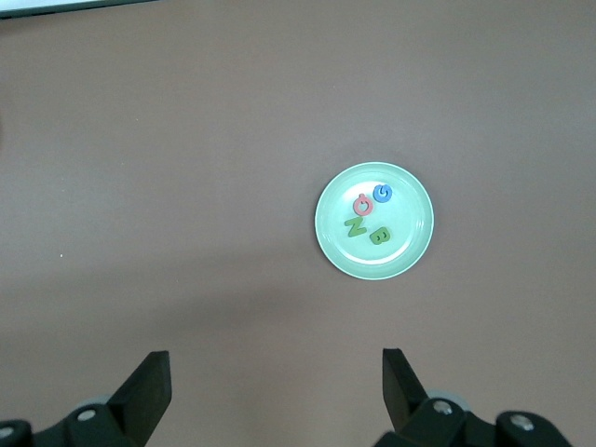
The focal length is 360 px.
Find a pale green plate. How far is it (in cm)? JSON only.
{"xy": [377, 244], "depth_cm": 62.2}
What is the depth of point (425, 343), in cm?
63.6
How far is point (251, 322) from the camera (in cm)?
64.3
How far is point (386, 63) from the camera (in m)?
0.60
